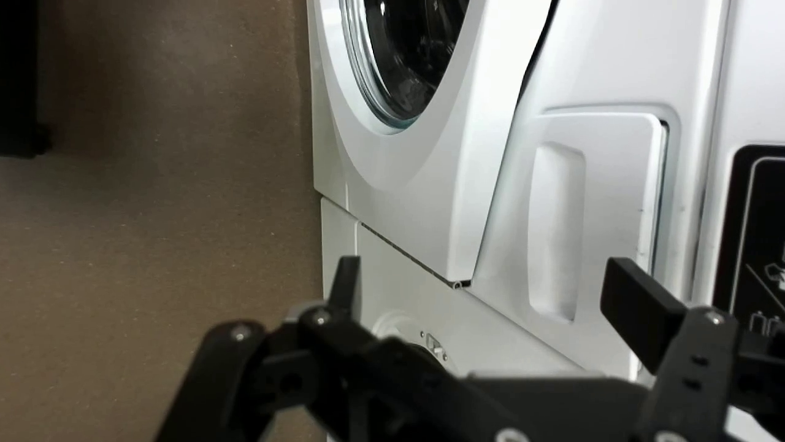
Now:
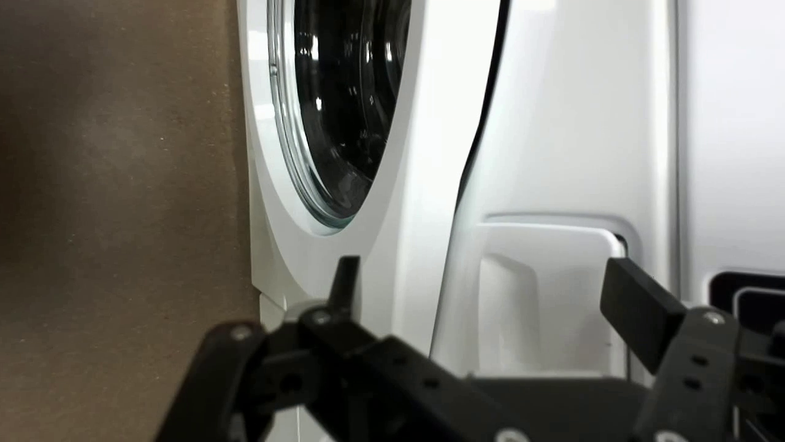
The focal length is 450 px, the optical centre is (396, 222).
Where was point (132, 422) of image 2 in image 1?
[213, 300]
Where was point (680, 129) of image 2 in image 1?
[731, 21]
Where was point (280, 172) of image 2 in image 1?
[346, 75]
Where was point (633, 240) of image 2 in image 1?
[675, 123]
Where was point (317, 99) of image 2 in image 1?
[382, 4]
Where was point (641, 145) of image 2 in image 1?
[694, 37]
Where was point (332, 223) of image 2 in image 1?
[394, 124]
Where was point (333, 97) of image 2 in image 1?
[397, 4]
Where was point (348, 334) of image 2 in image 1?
on the gripper
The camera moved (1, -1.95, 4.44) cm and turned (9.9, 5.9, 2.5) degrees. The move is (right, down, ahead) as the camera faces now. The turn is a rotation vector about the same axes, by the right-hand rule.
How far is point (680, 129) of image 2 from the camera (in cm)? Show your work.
Same point in image 1: (731, 21)
Lens distortion: small
Corrected for the turn = (731, 21) rotated by (-9.9, -5.9, -2.5) degrees = (641, 106)
Disparity in x = 641 - 680 = -39 px
Pixels from centre = 641 - 396 = 245 px
Depth = (focal length * move right - pixels from centre * move ahead) / disparity = (450 * 1 - 245 * 4.44) / (-39) = (450 - 1087.8) / (-39) = -637.8 / (-39) = 16.4 cm
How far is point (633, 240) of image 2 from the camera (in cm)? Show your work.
Same point in image 1: (675, 123)
Lens distortion: small
Corrected for the turn = (675, 123) rotated by (-9.9, -5.9, -2.5) degrees = (606, 195)
Disparity in y = 195 - 240 = -45 px
Pixels from centre = 195 - 222 = -27 px
Depth = (focal length * move down - pixels from centre * move ahead) / disparity = (450 * (-1.95) - (-27) * 4.44) / (-45) = (-877.5 - (-119.88)) / (-45) = -757.62 / (-45) = 16.8 cm
